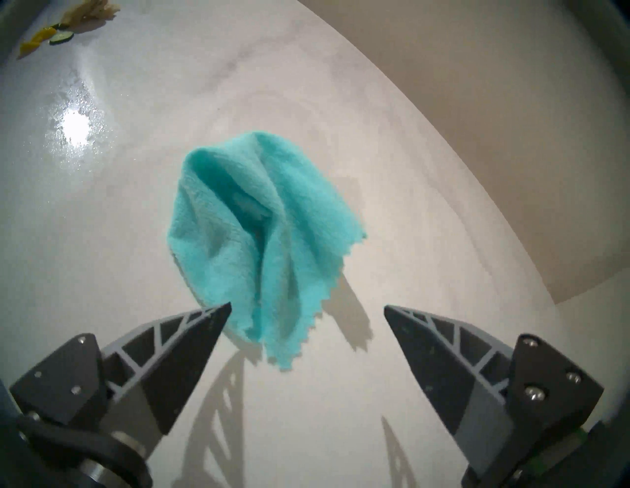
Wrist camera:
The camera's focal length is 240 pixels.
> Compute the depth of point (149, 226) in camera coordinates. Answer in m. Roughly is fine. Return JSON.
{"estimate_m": 0.13}
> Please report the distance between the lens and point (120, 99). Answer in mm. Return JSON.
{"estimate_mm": 161}
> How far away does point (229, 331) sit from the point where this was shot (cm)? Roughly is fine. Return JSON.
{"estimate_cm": 13}
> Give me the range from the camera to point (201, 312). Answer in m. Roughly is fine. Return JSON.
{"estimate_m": 0.09}
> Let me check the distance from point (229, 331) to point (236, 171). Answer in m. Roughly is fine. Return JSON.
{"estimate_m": 0.09}
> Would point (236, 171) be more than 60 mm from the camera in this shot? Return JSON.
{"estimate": true}
